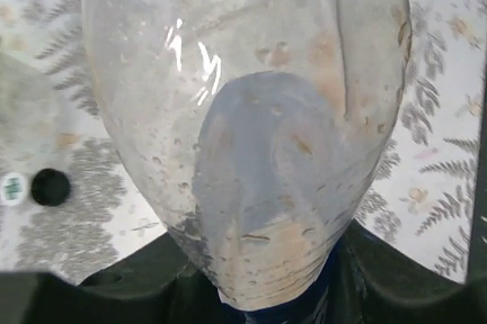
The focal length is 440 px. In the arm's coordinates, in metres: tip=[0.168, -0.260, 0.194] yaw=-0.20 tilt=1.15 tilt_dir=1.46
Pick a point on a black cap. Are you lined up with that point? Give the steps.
Black cap: at (50, 185)
Spot straight below the gripper: (276, 198)
Error right in the picture ≈ -0.223 m
Error up in the picture ≈ 0.038 m
Picture right, in the arm's axes = (cos(yaw), sin(yaw)) = (cos(-0.20), sin(-0.20)) = (0.980, -0.199)
Picture up, in the arm's axes = (-sin(yaw), cos(yaw)) = (0.199, 0.980)
Move = error right × picture right + error up × picture up = -0.223 × (0.980, -0.199) + 0.038 × (0.199, 0.980) = (-0.211, 0.082) m
Target = tip + move = (0.168, -0.260) + (-0.211, 0.082) = (-0.043, -0.178) m
Length of the move = √((-0.211)² + 0.082²) = 0.226 m
Lined up (within 0.02 m)? 0.226 ≥ 0.02, so no
